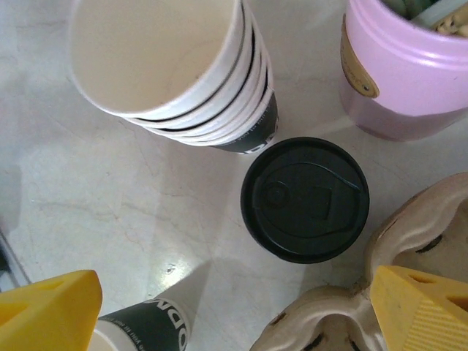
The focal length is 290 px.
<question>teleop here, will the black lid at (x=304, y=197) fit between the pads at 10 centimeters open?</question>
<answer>yes</answer>
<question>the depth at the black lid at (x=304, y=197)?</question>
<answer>Looks like 19.0 centimeters.</answer>
